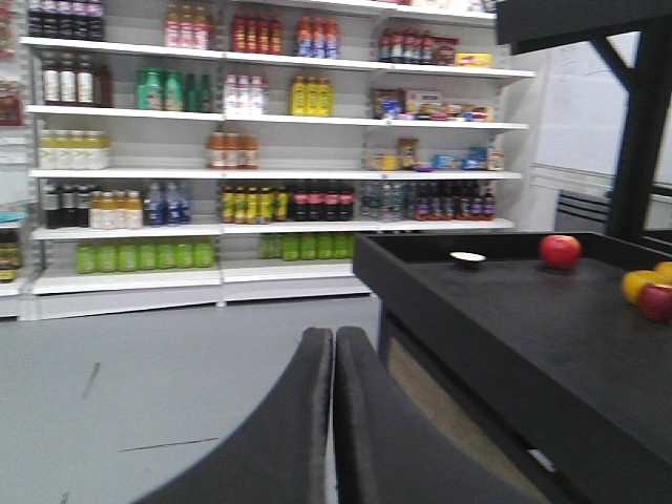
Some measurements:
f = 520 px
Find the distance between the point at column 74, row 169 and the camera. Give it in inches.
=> Its depth is about 96.8 in.
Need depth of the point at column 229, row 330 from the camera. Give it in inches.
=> The point at column 229, row 330 sits about 96.6 in away.
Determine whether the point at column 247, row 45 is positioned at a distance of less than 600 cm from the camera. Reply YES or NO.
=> YES
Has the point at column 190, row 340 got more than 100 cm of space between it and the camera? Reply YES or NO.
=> YES
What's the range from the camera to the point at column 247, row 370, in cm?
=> The depth is 209.1 cm.
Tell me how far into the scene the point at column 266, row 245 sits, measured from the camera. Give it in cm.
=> 303.6 cm, roughly.
